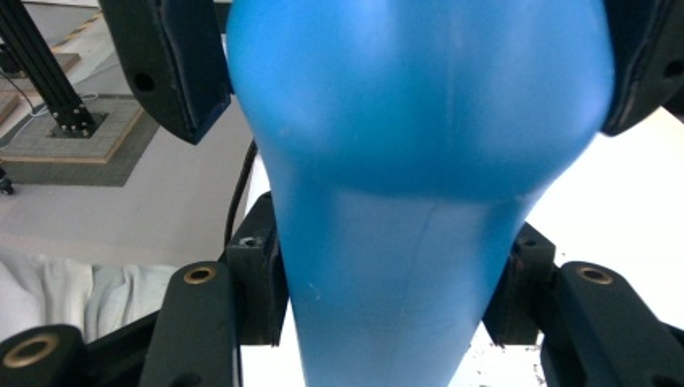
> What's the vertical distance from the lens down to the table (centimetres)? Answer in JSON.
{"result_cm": 26.3}
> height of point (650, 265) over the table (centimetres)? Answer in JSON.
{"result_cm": 0.0}
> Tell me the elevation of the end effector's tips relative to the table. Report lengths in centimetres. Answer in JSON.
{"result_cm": 17.5}
